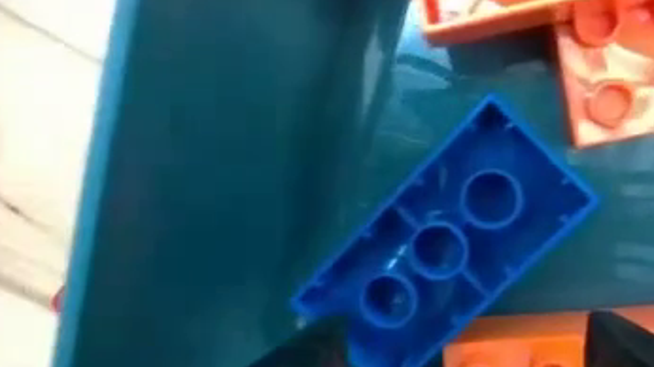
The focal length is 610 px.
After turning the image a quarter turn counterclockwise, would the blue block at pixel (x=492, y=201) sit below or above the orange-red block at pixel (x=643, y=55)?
below
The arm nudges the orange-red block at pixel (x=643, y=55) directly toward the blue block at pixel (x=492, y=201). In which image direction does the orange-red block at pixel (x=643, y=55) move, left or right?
left
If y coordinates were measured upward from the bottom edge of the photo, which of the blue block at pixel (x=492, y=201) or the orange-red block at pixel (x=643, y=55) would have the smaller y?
the blue block
